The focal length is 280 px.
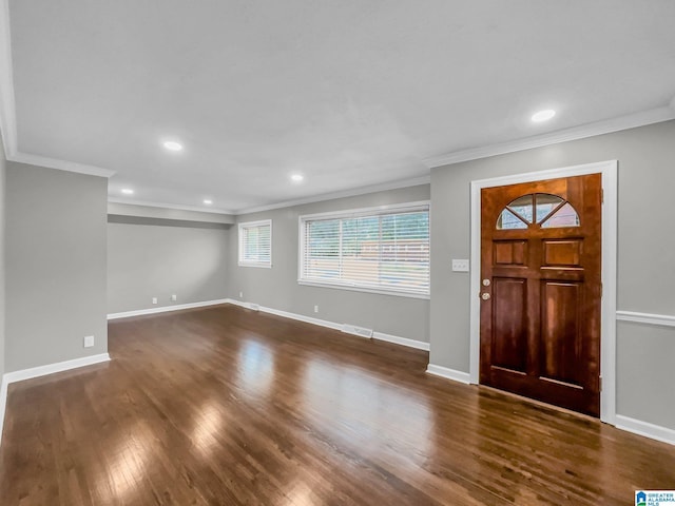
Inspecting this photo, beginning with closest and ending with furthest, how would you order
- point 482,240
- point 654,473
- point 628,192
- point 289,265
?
point 654,473, point 628,192, point 482,240, point 289,265

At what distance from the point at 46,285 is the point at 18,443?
6.05 ft

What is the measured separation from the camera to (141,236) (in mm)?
6133

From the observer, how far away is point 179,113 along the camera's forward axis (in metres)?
2.12

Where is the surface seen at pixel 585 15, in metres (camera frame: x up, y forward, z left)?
(1.07, 1.24, -1.12)

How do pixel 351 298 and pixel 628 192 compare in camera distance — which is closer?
pixel 628 192

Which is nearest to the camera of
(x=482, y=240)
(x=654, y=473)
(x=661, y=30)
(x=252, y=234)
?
(x=661, y=30)

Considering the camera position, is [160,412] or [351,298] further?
[351,298]

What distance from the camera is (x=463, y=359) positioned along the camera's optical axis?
3.00 metres

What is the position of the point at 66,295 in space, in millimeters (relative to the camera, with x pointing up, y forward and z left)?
(-512, 3305, 3242)

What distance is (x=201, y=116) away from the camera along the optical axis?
217 centimetres

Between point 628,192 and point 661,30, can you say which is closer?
point 661,30

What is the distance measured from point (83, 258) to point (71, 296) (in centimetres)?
47

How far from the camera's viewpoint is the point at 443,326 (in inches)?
124

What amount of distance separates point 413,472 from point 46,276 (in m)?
4.24

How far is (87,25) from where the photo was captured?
4.25ft

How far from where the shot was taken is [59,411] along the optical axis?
2432 millimetres

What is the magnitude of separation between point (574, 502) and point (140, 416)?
3.10m

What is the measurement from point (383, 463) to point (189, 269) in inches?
255

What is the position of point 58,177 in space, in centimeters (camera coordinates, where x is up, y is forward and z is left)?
(89, 324, 328)

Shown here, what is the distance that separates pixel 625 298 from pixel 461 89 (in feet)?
6.99

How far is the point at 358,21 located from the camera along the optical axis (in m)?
1.28

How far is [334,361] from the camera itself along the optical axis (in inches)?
140
